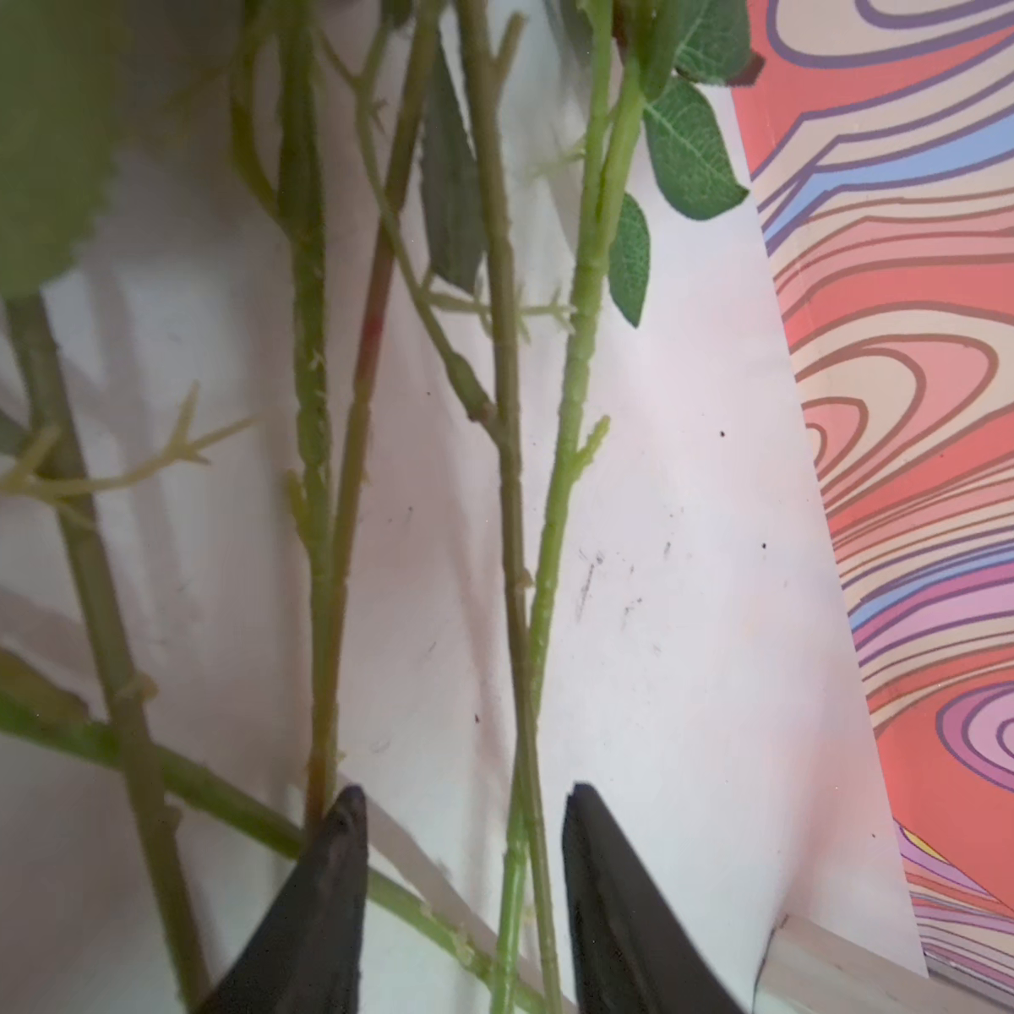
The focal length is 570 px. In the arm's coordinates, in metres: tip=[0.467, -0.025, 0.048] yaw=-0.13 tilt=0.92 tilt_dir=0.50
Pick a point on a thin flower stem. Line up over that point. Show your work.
Thin flower stem: at (35, 367)
Where the gripper would land: (363, 767)
Gap right in the image ≈ -0.053 m
Gap up in the image ≈ 0.068 m
Image right, in the arm's axes = (cos(yaw), sin(yaw)) = (cos(-0.13), sin(-0.13)) = (0.992, -0.130)
Image up, in the arm's axes = (-sin(yaw), cos(yaw)) = (0.130, 0.992)
Move = gap right · image right + gap up · image up = -0.053 · (0.992, -0.130) + 0.068 · (0.130, 0.992) = (-0.044, 0.074) m
Goal = tip + move = (0.467, -0.025) + (-0.044, 0.074) = (0.423, 0.049) m
Length of the move = √((-0.044)² + 0.074²) = 0.086 m
Lined up to begin with (within 0.02 m)? 0.086 ≥ 0.02, so no
